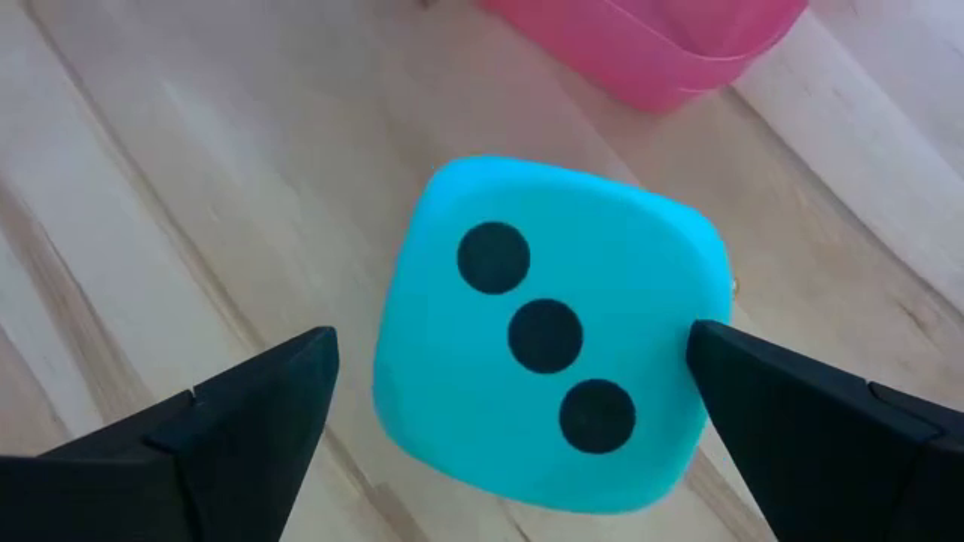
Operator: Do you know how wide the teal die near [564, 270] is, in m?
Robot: About 0.07 metres
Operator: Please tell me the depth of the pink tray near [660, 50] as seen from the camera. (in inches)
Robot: About 5 inches
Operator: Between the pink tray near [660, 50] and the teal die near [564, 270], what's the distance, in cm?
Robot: About 6 centimetres
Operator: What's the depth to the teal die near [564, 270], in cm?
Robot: About 11 centimetres
